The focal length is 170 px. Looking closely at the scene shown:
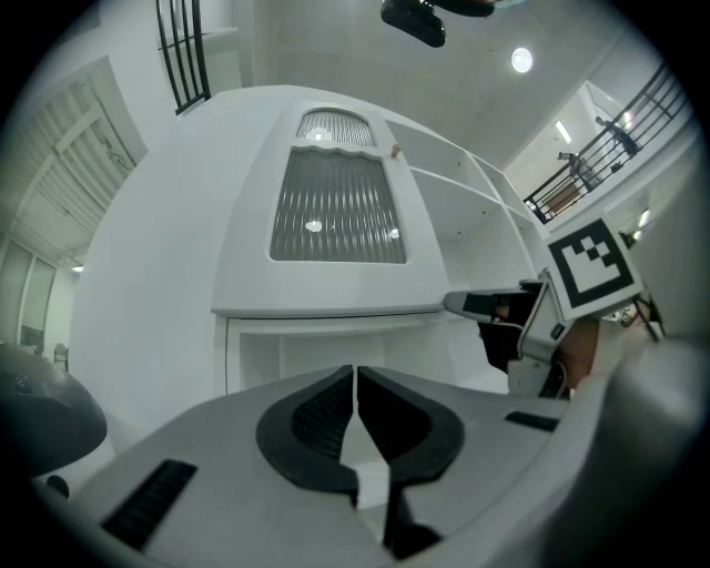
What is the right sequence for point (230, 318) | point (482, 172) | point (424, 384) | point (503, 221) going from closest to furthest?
point (424, 384)
point (230, 318)
point (503, 221)
point (482, 172)

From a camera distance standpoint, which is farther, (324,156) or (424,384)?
(324,156)

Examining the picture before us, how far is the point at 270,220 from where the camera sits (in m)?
0.193

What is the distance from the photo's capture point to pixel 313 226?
0.698 feet

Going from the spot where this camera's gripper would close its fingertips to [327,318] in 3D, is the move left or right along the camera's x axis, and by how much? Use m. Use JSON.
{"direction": "left", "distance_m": 0.037}

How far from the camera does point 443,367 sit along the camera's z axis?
207 millimetres

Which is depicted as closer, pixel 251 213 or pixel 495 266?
pixel 251 213

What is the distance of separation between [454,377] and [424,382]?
0.173 m

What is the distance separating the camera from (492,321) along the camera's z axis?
0.422 ft

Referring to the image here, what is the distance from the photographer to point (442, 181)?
14.43 inches

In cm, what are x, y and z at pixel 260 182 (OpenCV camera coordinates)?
(-13.9, -15.0, 20.9)

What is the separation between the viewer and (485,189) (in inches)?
18.60

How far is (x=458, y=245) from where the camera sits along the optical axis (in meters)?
0.623

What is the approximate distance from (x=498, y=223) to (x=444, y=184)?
265 mm

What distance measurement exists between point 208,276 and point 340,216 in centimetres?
41.6

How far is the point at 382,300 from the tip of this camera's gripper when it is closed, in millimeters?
88

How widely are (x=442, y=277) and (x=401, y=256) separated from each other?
6.5 centimetres

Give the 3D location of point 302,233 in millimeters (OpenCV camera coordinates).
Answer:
(-66, -64, 205)

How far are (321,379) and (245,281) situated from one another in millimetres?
136

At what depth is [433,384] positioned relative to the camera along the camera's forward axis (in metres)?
0.074

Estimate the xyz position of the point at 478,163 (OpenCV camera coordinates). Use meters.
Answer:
(0.571, -0.548, 0.563)

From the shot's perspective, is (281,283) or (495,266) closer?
(281,283)

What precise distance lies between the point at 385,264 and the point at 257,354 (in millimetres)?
216

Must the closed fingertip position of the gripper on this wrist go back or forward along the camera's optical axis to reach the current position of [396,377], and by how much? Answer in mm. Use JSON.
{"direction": "back", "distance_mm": 24}

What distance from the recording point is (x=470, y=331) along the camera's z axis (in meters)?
0.515

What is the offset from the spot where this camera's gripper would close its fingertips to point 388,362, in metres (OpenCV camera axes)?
(0.077, 0.141, 0.272)

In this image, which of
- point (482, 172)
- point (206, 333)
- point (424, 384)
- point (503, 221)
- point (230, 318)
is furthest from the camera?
point (482, 172)
